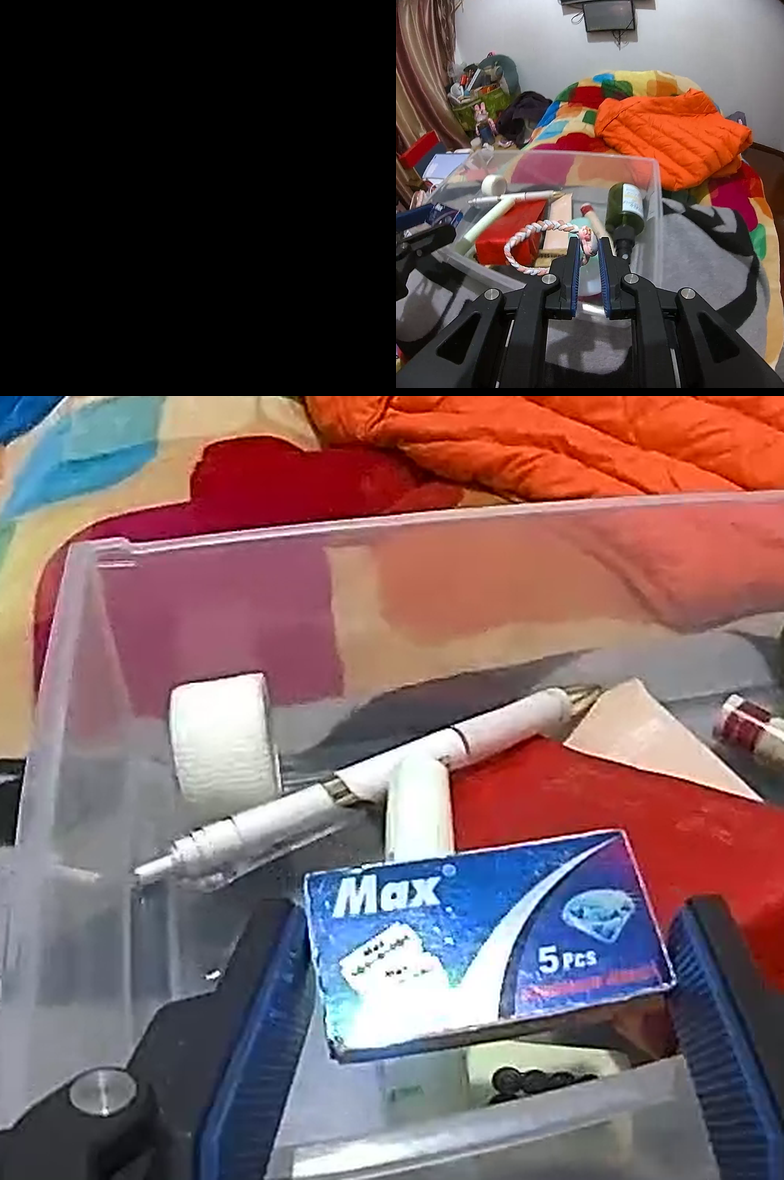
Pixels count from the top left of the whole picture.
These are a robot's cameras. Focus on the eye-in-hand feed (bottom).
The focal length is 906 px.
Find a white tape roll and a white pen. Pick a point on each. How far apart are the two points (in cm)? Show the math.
White tape roll: at (226, 736), depth: about 21.4 cm
White pen: at (379, 774), depth: about 22.5 cm
Difference in the image plane: about 3.8 cm
Depth difference = 22.5 - 21.4 = 1.1 cm
Straight-line distance = sqrt(difference in the image plane^2 + depth difference^2) = sqrt(3.8^2 + 1.1^2) = 4.0 cm
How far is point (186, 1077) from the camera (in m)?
0.081
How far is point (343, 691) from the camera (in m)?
0.256
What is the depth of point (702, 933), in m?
0.109
